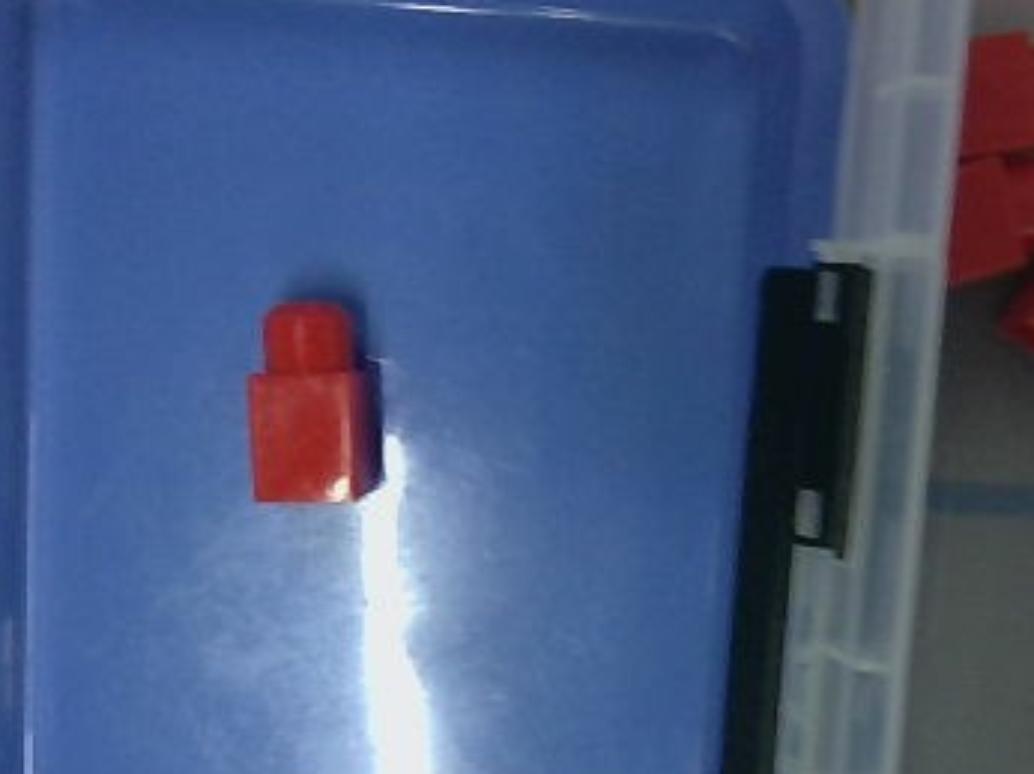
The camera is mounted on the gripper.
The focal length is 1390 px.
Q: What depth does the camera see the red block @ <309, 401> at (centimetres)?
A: 39.8 centimetres.
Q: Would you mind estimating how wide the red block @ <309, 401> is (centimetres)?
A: 3.5 centimetres.
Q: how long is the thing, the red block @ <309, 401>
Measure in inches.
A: 2.3 inches.
